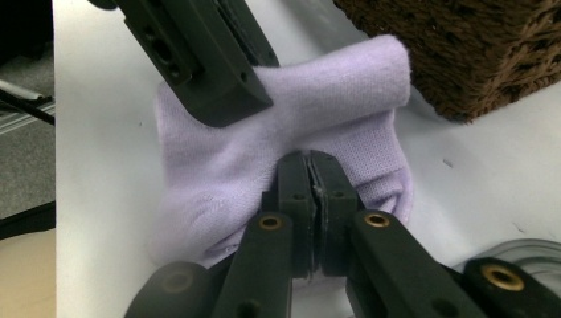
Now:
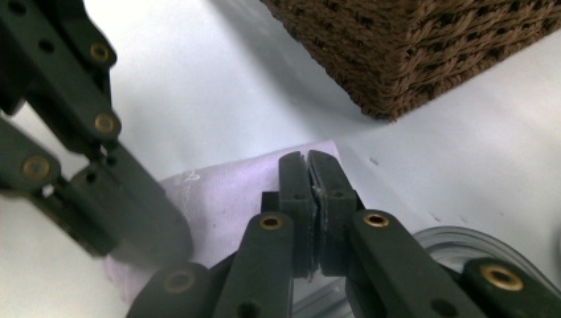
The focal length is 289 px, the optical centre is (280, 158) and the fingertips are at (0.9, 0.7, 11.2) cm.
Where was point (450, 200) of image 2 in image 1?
[537, 211]
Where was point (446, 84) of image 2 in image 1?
[533, 86]
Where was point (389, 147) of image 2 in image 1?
[464, 149]
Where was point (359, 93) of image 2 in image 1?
[436, 90]
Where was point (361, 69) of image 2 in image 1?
[445, 64]
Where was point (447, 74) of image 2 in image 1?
[539, 76]
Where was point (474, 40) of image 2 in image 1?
out of view
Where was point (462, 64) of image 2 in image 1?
[554, 65]
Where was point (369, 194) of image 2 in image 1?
[443, 197]
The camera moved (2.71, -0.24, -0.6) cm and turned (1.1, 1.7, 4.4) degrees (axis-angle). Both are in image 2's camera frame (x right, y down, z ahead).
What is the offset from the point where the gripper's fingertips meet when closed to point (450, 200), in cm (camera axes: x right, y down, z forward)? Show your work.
In image 1: (537, 211)
Lens distortion: small
Without the rotation = (537, 211) rotated by (-1.1, -1.7, -4.4) degrees = (526, 196)
Parallax in x = 526 - 450 = 76 px
Pixels from centre = 526 - 280 = 246 px
Depth = (focal length × move right - pixels from centre × move ahead) / parallax = (289 × 2.71 - 246 × (-0.6)) / 76 = (783.19 - (-147.6)) / 76 = 930.79 / 76 = 12.2 cm
Right of the camera = (x - centre x) × depth / focal length = (450 - 280) × 12.2 / 289 = 7.2 cm
Down from the camera = (y - centre y) × depth / focal length = (200 - 158) × 12.2 / 289 = 1.8 cm
Offset = (right, down, depth) - fingertips = (7.2, 1.8, 12.2) - (0.9, 0.7, 11.2) = (6.3, 1.1, 1.0) cm
Between the fingers? no
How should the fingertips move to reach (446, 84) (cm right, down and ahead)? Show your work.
In image 1: (533, 86)
Lens distortion: small
Without the rotation = (533, 86) rotated by (-1.1, -1.7, -4.4) degrees = (511, 75)
Parallax in x = 511 - 446 = 65 px
Pixels from centre = 511 - 280 = 231 px
Depth = (focal length × move right - pixels from centre × move ahead) / parallax = (289 × 2.71 - 231 × (-0.6)) / 65 = (783.19 - (-138.6)) / 65 = 921.79 / 65 = 14.2 cm
Right of the camera ≈ 8.3 cm
Down from the camera ≈ -3.7 cm
Offset = (right, down, depth) - fingertips = (8.3, -3.7, 14.2) - (0.9, 0.7, 11.2) = (7.4, -4.4, 3.0) cm
Between the fingers? no
